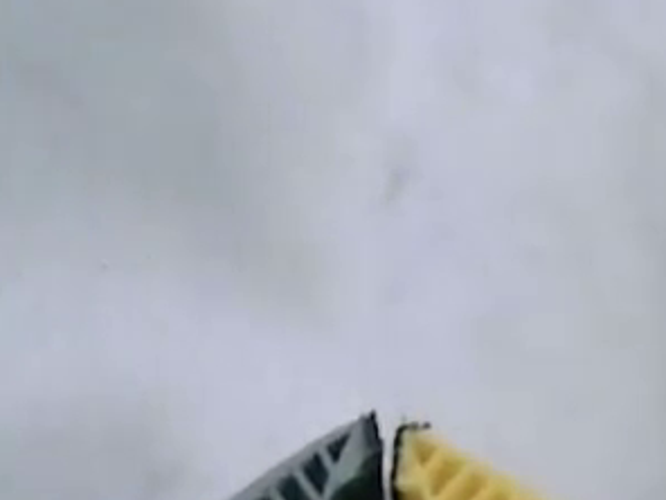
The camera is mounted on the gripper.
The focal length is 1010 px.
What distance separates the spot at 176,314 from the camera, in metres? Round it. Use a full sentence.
The spot at 176,314 sits 0.16 m from the camera.
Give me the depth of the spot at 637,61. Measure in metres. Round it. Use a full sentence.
Seen from the camera, the spot at 637,61 lies at a depth of 0.15 m.
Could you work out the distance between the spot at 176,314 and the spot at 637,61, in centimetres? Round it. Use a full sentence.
A straight line from the spot at 176,314 to the spot at 637,61 would be 8 cm long.
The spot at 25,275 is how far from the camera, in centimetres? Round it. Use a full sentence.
The camera sees the spot at 25,275 at a depth of 16 cm.
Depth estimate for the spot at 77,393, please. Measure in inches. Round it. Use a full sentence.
In camera coordinates, the spot at 77,393 has a depth of 7 in.
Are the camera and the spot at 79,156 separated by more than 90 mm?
Yes
